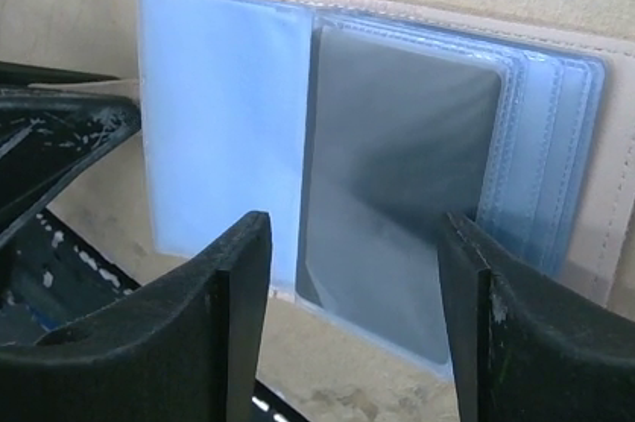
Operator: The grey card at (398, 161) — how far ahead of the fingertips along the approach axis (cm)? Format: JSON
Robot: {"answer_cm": 1.8}
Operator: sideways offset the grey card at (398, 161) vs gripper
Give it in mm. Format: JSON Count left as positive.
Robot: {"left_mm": -12}
